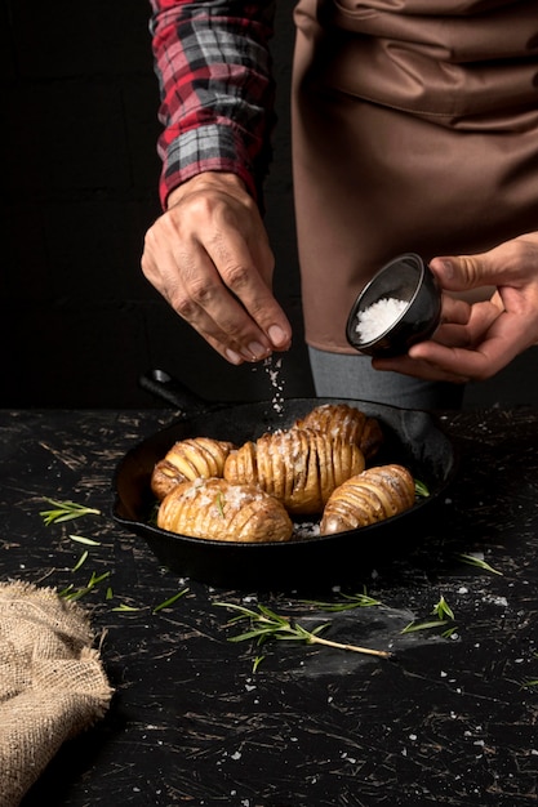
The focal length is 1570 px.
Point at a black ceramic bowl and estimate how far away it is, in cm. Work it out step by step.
Location: (395, 308)
Edge pixels: (361, 352), (428, 267)
Size in pixels = sqrt((428 - 361)**2 + (352 - 267)**2) = 108 px
True size ~ 8.2 cm
Distance = focal length * true size / size in pixels = 1570 * 8.2 / 108 = 119.2 cm
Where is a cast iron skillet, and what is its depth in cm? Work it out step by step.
Location: (296, 553)
Edge pixels: (115, 494), (438, 494)
Size in pixels = 438 - 115 = 323 px
True size ~ 23.4 cm
Distance = focal length * true size / size in pixels = 1570 * 23.4 / 323 = 113.7 cm
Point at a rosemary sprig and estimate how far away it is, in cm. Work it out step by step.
Location: (285, 629)
Edge pixels: (214, 603), (388, 655)
Size in pixels = sqrt((388 - 214)**2 + (655 - 603)**2) = 182 px
True size ~ 12.6 cm
Distance = focal length * true size / size in pixels = 1570 * 12.6 / 182 = 108.7 cm
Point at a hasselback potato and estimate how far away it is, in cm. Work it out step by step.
Location: (296, 467)
Edge pixels: (225, 467), (364, 467)
Size in pixels = 364 - 225 = 139 px
True size ~ 10.6 cm
Distance = focal length * true size / size in pixels = 1570 * 10.6 / 139 = 119.7 cm
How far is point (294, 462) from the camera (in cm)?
119.4
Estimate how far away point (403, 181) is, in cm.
144.3
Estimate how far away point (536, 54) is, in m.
1.35
